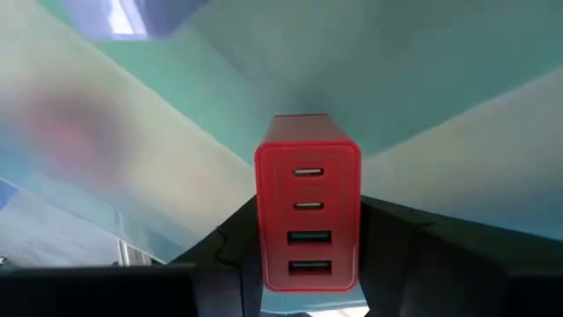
The distance between the camera and the spot at (86, 99) comes out to 162 millimeters.
The distance between the camera and the red charger block at pixel (307, 198) comes out to 77 millimeters.
The distance from the red charger block at pixel (307, 198) to the spot at (482, 118) is 83 millimeters.
The spot at (288, 98) lies at a distance from the spot at (109, 197) of about 202 millimeters.
Comparing how far the spot at (109, 197) and the spot at (146, 177) are from the camera, the nearer is the spot at (146, 177).
